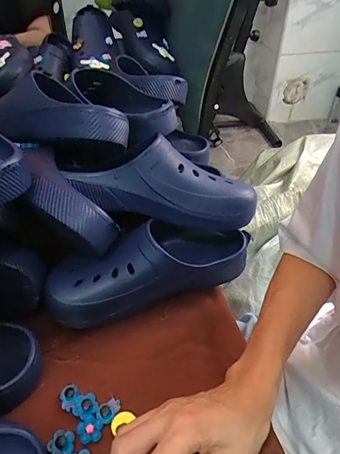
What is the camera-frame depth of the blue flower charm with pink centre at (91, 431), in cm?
34.9
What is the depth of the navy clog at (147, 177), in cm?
45.5
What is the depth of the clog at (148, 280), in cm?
45.7
